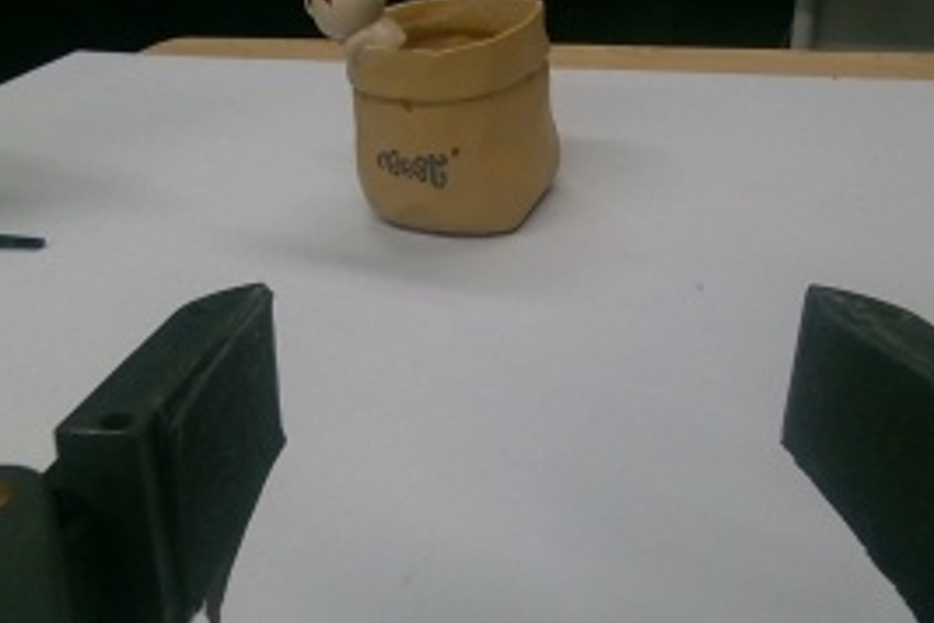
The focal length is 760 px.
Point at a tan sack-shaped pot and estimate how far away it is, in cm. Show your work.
Position in the image: (453, 120)
Endpoints: (353, 126), (551, 106)
Apparent size = √((551 - 353)² + (126 - 106)²) = 199 px
Real size ≈ 7.7 cm
Depth = focal length × real size / apparent size = 760 × 7.7 / 199 = 29.4 cm
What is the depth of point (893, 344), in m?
0.083
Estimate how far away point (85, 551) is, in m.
0.066
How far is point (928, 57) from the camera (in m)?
0.426
